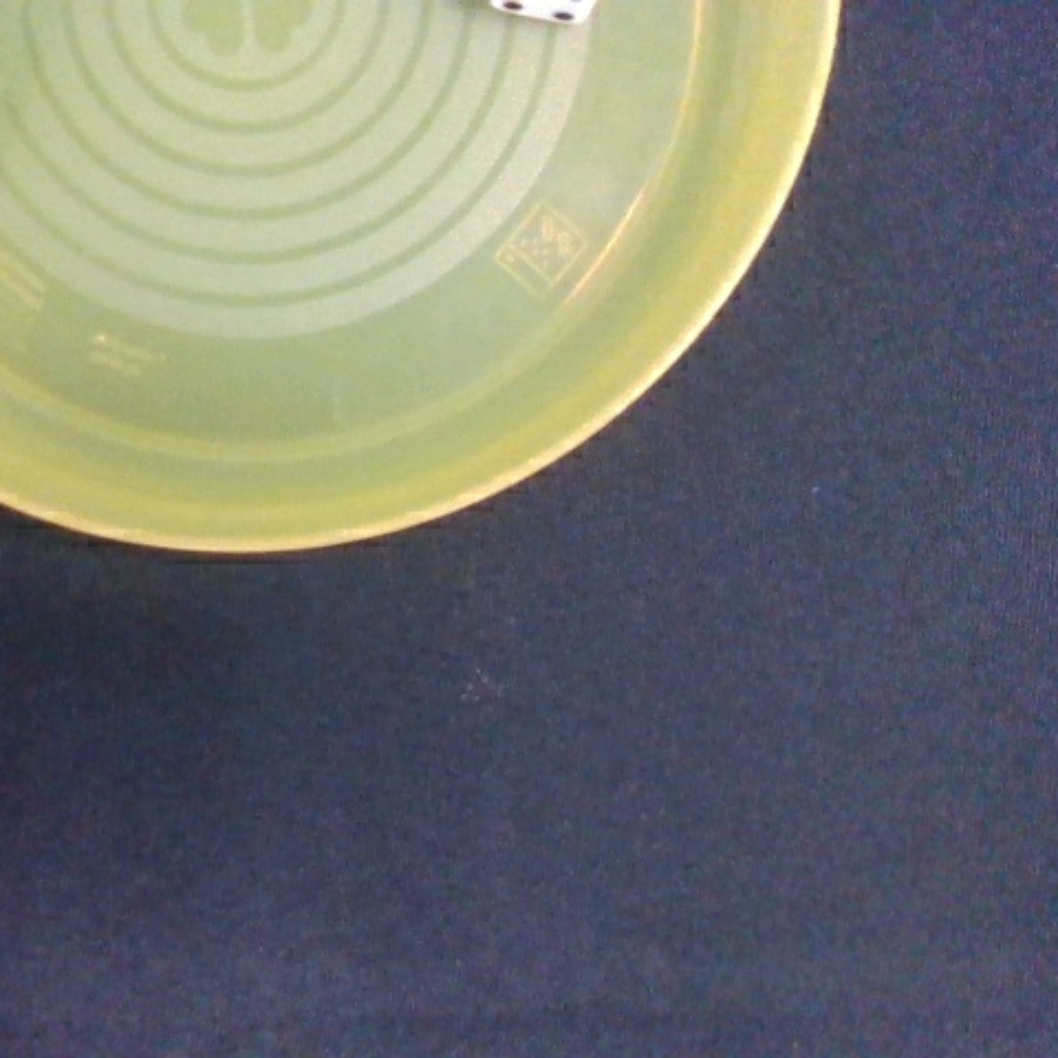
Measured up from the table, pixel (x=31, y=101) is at 0.0 centimeters.
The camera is 22.7 centimeters above the table.
